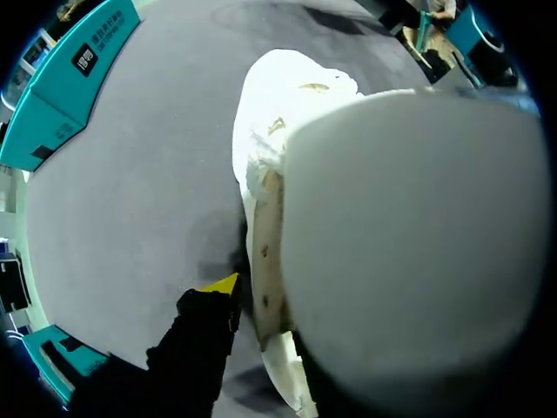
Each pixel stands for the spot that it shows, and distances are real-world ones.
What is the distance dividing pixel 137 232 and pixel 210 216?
0.268 feet

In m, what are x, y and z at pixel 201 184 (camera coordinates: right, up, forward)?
(-0.063, 0.022, 0.155)

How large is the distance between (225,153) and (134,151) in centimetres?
11.0

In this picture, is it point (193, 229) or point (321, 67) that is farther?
point (321, 67)

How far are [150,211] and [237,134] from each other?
0.111 meters

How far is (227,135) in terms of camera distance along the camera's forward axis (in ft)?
0.525

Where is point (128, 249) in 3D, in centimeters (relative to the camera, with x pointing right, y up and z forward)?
(-14.8, -4.2, 14.4)

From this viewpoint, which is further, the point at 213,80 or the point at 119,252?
the point at 213,80

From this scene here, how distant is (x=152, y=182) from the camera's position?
0.152 meters

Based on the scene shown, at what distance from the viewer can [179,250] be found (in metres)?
0.148

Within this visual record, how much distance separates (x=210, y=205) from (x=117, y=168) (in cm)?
12.9

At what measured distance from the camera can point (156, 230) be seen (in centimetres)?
14.8

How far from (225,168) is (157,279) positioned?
0.125m

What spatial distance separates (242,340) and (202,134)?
0.664ft

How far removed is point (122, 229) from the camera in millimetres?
145

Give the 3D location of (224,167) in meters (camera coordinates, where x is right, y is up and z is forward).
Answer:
(-0.043, 0.036, 0.157)

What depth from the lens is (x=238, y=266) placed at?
0.495 ft

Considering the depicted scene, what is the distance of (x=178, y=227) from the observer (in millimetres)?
150

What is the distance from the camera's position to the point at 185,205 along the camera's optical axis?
152 millimetres

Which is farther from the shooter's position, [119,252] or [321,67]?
[321,67]

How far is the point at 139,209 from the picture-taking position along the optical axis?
0.149m
